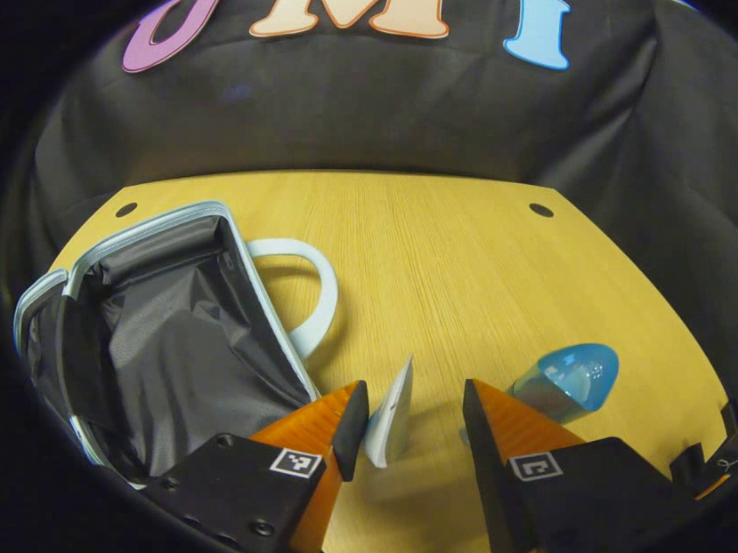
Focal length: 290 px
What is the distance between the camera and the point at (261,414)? about 18.1 cm
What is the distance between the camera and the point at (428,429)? about 18.6 cm
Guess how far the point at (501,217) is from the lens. about 44.7 cm
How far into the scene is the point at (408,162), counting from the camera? about 54.1 cm
